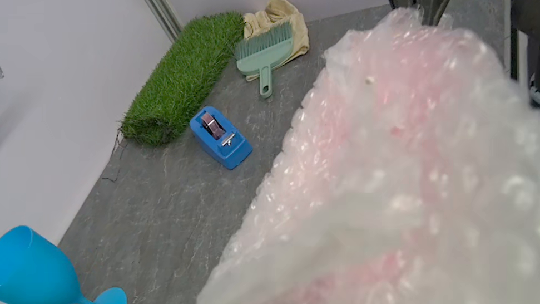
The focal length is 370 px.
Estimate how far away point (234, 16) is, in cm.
82.2
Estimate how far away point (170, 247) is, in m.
0.560
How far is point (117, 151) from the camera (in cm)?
77.2
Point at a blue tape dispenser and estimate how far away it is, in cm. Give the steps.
Pixel: (222, 140)
Opposite edges: (196, 114), (241, 161)
Size in pixels = sqrt((241 - 196)^2 + (161 - 114)^2) = 65 px
True size ≈ 11.1 cm
Depth = focal length * true size / size in pixels = 370 * 11.1 / 65 = 63.2 cm
